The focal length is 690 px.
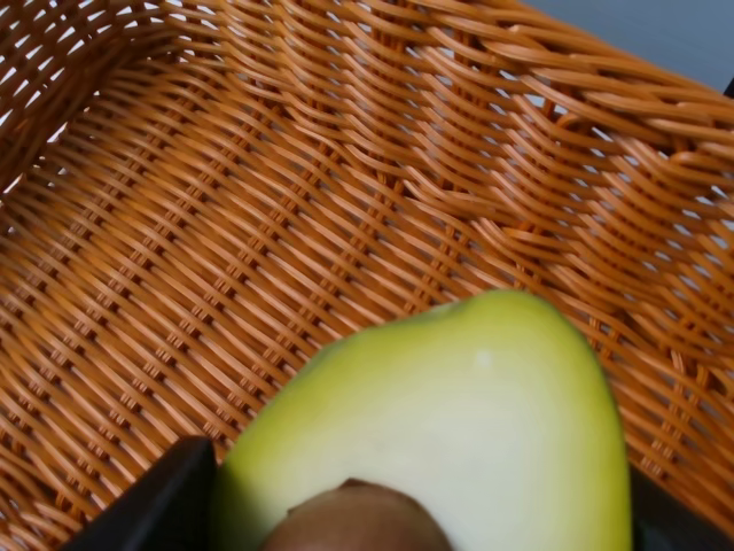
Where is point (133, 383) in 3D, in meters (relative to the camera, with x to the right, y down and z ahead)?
(-0.071, 0.032, 0.215)

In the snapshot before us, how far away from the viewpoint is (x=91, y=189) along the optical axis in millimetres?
238

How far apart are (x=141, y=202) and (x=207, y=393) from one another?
71mm

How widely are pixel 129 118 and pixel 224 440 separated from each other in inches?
4.66

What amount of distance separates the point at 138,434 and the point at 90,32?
137 mm

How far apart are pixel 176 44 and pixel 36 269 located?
91 mm

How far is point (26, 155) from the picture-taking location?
9.55 inches

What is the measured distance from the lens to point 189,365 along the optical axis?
0.701 feet

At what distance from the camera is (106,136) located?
24.4cm

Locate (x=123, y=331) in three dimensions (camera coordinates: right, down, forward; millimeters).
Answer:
(-76, 16, 220)

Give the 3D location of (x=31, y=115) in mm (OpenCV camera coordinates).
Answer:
(-114, -56, 239)

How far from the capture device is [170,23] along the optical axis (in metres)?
0.239

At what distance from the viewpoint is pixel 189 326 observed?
0.218 metres

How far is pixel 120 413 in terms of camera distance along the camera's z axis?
212 mm

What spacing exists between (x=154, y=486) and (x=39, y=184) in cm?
17.9

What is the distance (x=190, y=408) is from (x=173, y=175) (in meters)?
0.080

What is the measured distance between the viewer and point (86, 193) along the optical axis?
0.783 ft

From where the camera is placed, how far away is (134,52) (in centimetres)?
25.0
